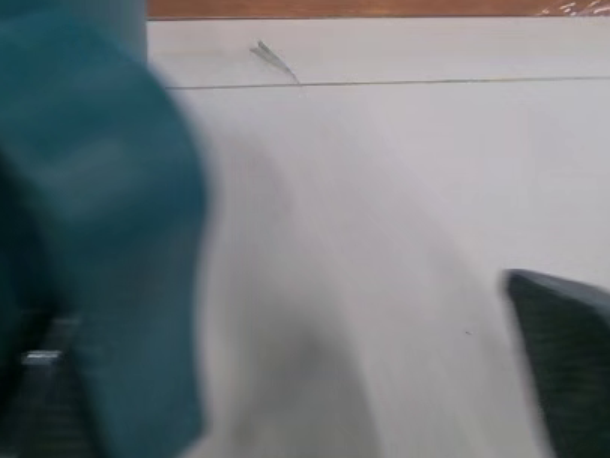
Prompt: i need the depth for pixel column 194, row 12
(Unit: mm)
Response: 252mm

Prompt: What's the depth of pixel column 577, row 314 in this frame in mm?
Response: 82mm

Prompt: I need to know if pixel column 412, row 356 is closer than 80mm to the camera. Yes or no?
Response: no

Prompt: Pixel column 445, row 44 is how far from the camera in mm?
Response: 277mm

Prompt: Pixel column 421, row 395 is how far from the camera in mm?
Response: 136mm

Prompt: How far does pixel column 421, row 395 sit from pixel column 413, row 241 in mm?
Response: 51mm

